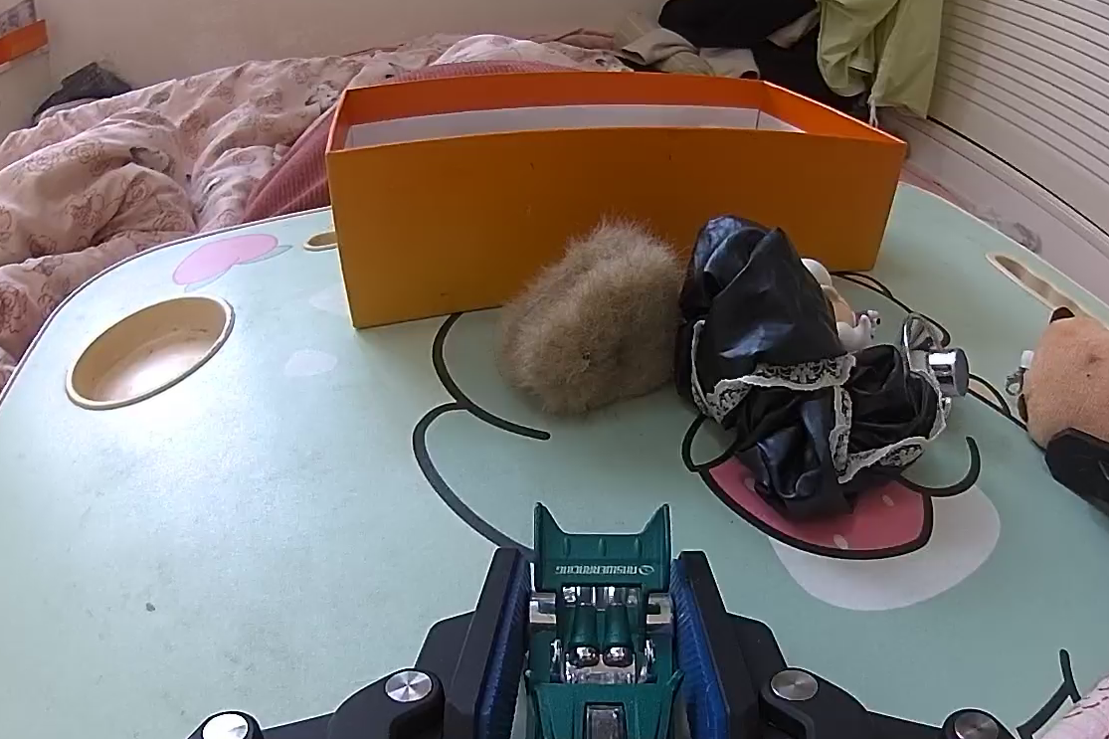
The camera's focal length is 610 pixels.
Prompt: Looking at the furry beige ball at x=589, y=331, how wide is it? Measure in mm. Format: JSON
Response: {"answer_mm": 50}

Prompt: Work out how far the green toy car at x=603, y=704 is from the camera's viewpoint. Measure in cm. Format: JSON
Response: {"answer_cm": 9.0}

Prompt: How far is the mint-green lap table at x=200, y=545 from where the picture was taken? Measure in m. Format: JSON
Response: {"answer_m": 0.129}

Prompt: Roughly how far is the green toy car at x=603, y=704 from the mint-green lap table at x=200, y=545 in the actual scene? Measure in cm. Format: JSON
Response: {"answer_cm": 10.8}

